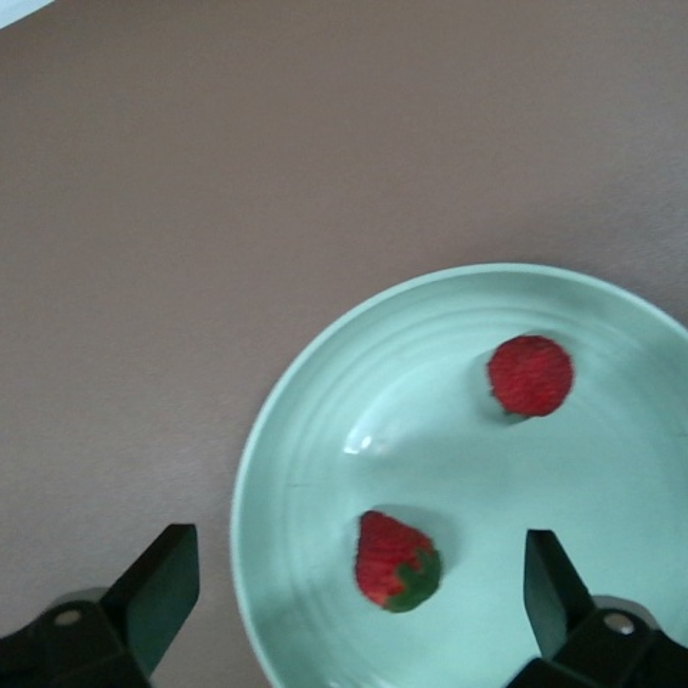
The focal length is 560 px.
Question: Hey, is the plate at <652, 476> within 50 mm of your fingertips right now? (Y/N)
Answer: N.

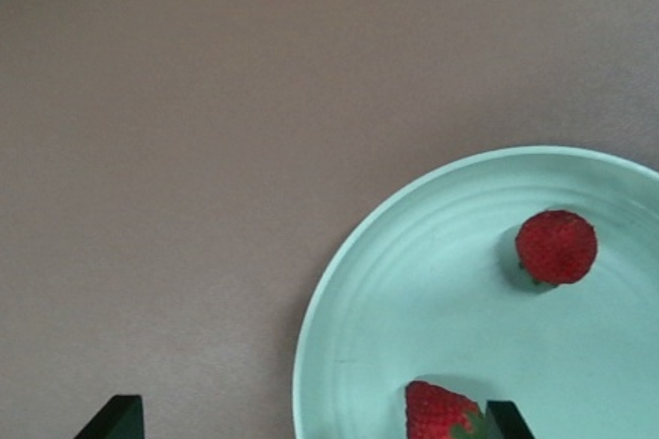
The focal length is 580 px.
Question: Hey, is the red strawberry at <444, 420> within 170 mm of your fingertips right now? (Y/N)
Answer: Y.

